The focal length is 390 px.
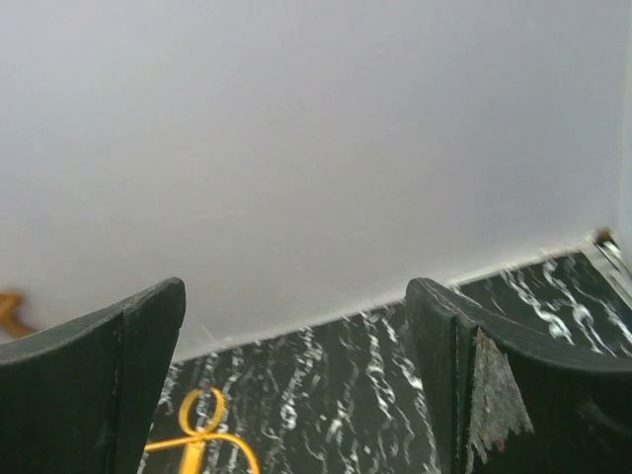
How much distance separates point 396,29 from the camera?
1.609 feet

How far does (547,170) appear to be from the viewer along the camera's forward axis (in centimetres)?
60.0

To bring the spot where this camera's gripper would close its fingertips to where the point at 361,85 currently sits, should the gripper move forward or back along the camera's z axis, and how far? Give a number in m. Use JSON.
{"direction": "forward", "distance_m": 0.383}

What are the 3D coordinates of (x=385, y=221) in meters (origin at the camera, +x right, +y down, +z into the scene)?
(0.117, -0.032, 0.660)

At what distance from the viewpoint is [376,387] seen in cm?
61.2

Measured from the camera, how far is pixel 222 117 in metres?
0.562

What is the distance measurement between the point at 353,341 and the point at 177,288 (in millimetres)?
594

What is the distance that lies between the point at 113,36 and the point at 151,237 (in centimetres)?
32.3

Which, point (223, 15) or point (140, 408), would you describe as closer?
point (140, 408)

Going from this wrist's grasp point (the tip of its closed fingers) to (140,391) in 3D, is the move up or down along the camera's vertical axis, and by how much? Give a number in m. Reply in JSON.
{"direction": "down", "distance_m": 0.026}

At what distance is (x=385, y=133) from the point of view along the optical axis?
572 millimetres

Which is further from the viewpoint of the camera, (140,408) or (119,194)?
(119,194)

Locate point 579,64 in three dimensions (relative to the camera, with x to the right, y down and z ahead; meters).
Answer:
(0.348, -0.234, 0.510)

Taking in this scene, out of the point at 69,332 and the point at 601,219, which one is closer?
the point at 69,332

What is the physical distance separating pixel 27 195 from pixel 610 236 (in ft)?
3.257

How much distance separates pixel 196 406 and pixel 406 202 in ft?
1.767

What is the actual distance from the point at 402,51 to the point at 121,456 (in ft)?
1.748

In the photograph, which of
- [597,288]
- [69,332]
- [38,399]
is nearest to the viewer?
[38,399]

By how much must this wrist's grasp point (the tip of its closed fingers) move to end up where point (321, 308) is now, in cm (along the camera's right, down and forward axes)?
(1.7, 11.8, 62.5)

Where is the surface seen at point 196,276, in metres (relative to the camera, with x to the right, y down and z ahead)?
(-0.229, 0.069, 0.738)

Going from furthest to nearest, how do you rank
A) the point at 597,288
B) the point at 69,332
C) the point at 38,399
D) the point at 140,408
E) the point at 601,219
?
the point at 601,219, the point at 597,288, the point at 140,408, the point at 69,332, the point at 38,399

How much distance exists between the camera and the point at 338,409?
609mm

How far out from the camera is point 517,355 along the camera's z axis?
0.074m

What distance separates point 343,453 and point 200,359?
39.4cm

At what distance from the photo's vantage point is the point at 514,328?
0.093 metres

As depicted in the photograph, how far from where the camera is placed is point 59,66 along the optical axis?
1.719 feet

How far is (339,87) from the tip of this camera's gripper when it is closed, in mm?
450
